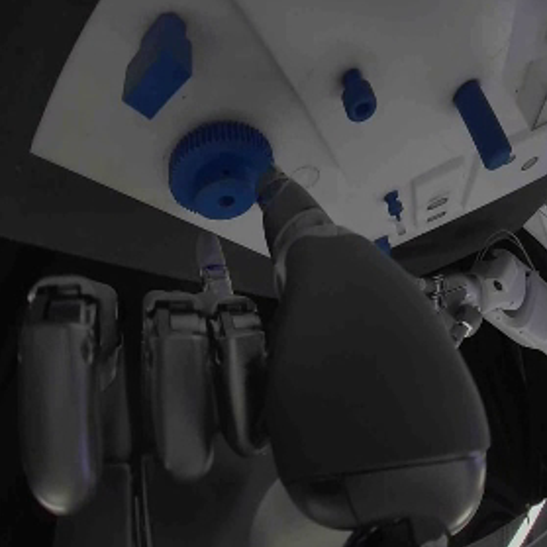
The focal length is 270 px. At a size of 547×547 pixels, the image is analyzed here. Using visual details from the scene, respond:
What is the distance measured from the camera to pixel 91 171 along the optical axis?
12.2cm

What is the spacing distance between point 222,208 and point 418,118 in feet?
0.389

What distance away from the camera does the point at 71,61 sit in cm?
7.2

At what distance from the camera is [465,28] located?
0.246ft

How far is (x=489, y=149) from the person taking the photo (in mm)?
96

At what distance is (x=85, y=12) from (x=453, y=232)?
0.498m

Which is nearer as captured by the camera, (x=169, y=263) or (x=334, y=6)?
(x=334, y=6)

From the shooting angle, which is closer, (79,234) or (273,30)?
(273,30)

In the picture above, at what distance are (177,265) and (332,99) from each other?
20.8 centimetres

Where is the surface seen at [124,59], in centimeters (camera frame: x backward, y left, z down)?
(-7.9, 5.8, -6.6)

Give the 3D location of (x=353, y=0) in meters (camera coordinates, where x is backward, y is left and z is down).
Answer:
(-0.068, -0.027, -0.074)

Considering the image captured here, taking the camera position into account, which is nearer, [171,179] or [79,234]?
[171,179]

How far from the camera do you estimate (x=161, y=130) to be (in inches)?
4.52

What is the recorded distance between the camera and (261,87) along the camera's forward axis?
0.107 m

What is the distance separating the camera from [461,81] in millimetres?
100

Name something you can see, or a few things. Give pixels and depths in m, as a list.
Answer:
- disc (220, 167): 0.126 m

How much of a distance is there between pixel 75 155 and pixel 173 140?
0.054 meters

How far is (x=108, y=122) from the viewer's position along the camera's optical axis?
10.1cm
